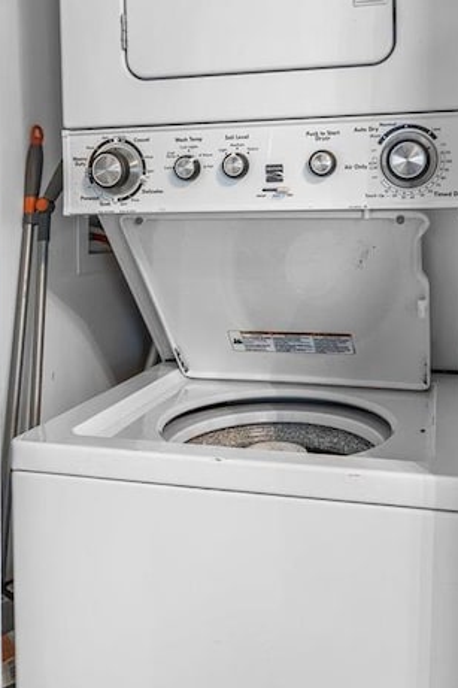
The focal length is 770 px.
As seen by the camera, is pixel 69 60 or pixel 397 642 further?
pixel 69 60

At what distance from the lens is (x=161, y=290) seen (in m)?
1.82

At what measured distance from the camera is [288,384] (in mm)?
1850

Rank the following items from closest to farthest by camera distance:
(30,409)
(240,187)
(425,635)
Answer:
1. (425,635)
2. (240,187)
3. (30,409)

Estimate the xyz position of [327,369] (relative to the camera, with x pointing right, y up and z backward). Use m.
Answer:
(0.23, -0.05, -1.81)

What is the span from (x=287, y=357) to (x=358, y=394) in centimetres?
20

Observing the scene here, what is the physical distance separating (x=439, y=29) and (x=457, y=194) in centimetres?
30

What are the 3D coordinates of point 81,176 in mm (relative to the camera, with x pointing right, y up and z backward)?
(-316, 363, -1638)

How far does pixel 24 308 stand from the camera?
1.77 m

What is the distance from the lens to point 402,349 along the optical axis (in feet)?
5.66

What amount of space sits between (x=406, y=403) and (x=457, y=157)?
567 mm

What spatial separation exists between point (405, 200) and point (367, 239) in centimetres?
19

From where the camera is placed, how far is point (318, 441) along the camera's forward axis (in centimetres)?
171

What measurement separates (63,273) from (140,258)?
0.28 meters

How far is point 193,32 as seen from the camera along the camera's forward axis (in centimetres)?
147

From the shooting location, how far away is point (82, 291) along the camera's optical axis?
2.04m

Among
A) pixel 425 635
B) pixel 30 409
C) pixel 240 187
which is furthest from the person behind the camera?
pixel 30 409

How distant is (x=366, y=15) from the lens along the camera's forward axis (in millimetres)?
1344

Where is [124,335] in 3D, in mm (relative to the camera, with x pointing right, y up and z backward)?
(-303, 35, -2289)

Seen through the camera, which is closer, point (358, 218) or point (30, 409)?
point (358, 218)

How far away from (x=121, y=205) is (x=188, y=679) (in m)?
0.89

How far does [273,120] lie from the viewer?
4.75ft
